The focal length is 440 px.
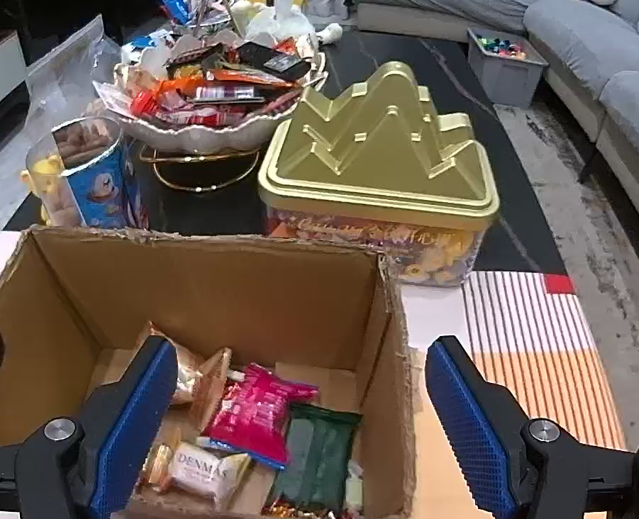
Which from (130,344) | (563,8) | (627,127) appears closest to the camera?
(130,344)

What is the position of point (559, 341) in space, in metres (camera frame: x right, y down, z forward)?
(0.230, 0.082, 0.370)

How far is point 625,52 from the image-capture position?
1.000 meters

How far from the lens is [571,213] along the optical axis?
1092 mm

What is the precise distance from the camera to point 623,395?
0.713 m

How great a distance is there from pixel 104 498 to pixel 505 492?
75mm

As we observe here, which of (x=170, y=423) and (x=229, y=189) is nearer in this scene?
(x=170, y=423)

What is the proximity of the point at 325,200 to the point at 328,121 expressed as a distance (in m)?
0.065

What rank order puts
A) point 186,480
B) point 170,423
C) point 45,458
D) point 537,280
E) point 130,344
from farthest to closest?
point 537,280
point 130,344
point 170,423
point 186,480
point 45,458

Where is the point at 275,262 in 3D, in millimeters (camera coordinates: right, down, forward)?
(-25, 2, 249)

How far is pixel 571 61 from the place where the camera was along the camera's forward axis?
1124mm

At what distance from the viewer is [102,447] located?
7.4 cm

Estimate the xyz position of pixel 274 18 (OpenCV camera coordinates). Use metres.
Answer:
(-0.078, -0.432, 0.696)

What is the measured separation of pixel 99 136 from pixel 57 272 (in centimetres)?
15.4

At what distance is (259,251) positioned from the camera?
0.800ft

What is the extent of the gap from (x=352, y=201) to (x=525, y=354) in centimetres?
21.1

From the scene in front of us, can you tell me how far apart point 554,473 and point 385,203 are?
0.950 feet

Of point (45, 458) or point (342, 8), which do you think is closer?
point (45, 458)

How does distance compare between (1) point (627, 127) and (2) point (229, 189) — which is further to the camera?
(1) point (627, 127)

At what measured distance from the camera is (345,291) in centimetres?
26.6

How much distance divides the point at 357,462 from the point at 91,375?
22.4 centimetres

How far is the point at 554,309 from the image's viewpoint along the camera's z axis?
393 mm

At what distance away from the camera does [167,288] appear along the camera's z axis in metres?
0.274
